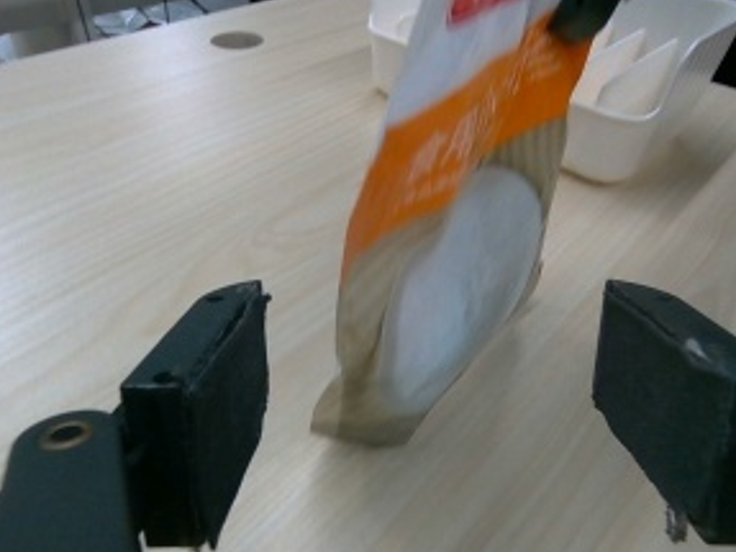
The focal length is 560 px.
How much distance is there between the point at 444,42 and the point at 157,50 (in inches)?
17.56

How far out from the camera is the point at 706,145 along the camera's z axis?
0.40 m

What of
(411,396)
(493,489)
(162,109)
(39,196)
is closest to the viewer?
(411,396)

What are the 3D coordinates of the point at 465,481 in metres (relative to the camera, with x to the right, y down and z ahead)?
(0.036, 0.075, 0.201)

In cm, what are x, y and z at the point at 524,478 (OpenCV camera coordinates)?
(5.8, 7.5, 20.2)

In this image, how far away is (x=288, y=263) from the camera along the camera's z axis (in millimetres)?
288

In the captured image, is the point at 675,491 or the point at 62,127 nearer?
the point at 675,491

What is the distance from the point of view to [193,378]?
6.9 centimetres

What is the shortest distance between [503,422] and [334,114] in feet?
0.90

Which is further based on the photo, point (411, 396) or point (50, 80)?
point (50, 80)

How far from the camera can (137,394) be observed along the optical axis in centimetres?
6.7

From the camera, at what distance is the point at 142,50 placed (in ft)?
1.62

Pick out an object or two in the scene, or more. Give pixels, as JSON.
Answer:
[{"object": "pouch", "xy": [460, 214]}]

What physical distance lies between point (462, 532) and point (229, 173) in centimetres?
25.2

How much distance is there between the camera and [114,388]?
226mm

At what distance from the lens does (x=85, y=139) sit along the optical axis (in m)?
0.38

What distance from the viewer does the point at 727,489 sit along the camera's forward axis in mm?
69

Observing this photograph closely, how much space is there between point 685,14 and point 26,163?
1.458 ft
